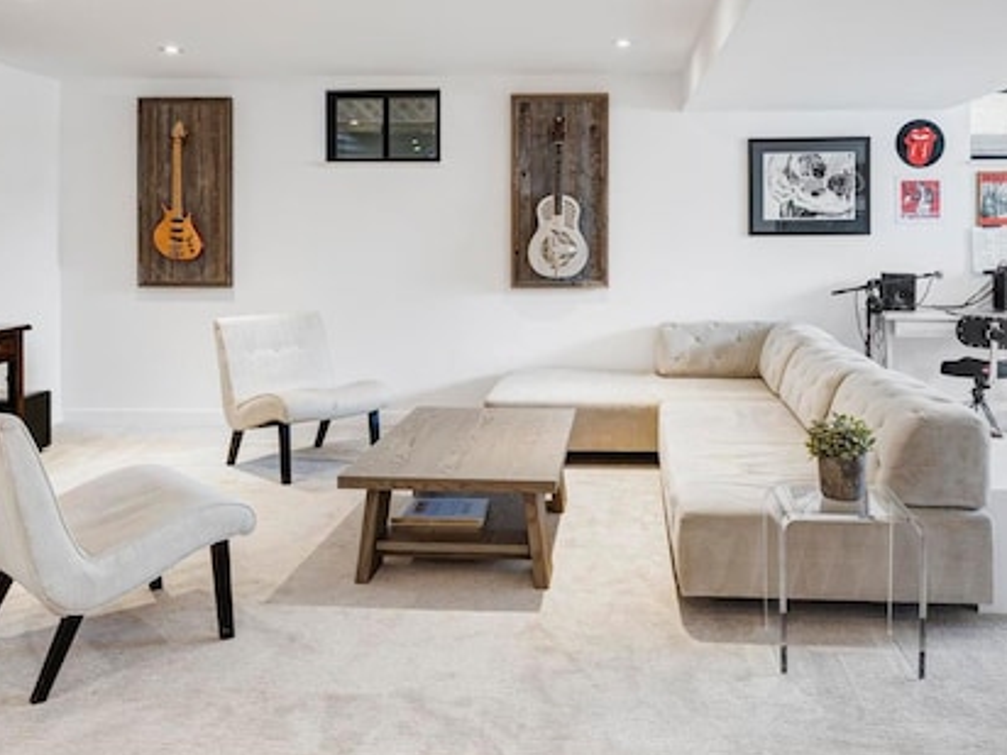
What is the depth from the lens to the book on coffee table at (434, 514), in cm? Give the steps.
Edges: (393, 516), (487, 517)
Physical size across the view ≈ 36.5 cm
Size in the image = √((487 - 393)² + (517 - 516)²) = 94 px
Focal length ≈ 890 px
Distance from the camera = focal length · physical size / size in the image = 890 · 36.5 / 94 = 345.6 cm
